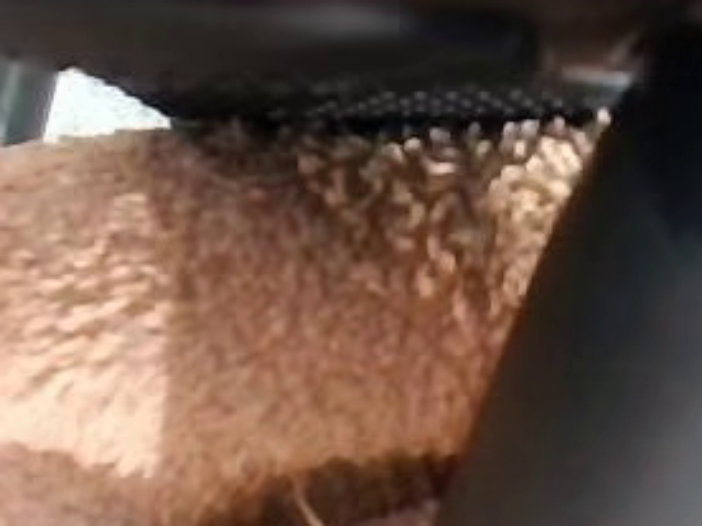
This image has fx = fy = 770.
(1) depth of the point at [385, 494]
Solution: 0.078 m
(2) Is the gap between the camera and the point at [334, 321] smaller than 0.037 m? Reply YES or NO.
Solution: NO
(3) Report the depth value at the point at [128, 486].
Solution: 0.080 m
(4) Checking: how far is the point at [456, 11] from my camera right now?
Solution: 0.060 m
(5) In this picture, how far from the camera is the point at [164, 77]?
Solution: 0.073 m
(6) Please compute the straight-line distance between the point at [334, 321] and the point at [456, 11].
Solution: 0.032 m
